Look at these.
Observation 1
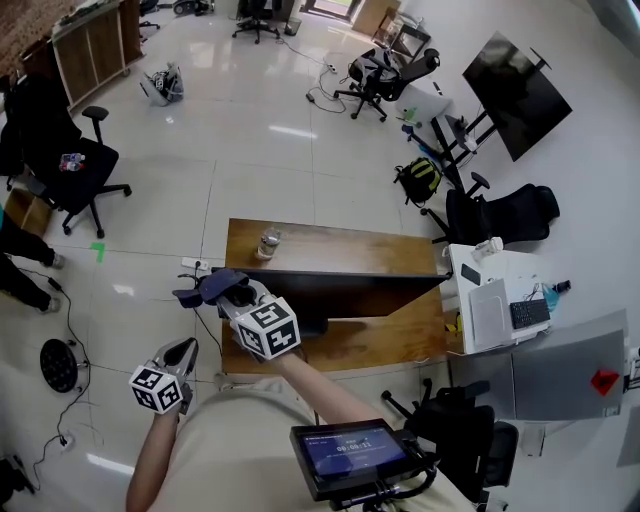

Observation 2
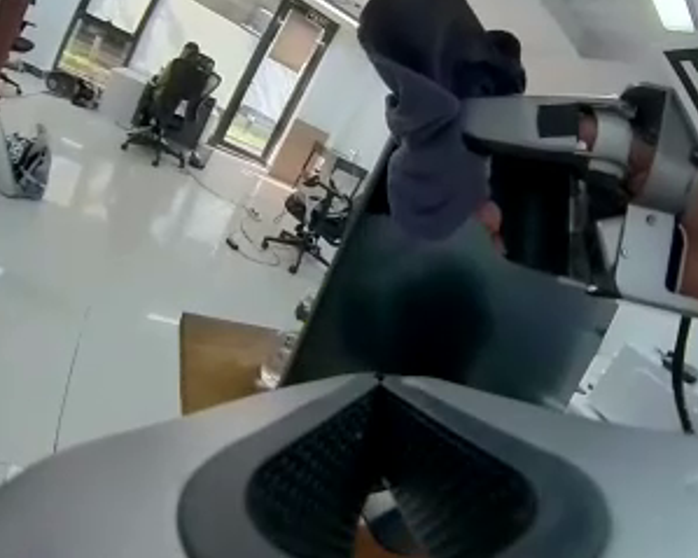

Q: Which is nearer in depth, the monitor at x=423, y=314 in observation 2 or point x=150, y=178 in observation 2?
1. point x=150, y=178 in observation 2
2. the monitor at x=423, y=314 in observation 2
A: 2
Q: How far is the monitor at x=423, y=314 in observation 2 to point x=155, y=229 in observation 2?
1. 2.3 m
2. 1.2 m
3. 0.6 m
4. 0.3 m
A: 1
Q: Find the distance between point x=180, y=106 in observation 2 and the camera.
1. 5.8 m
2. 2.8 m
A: 2
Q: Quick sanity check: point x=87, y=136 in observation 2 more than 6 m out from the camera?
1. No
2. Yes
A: 1
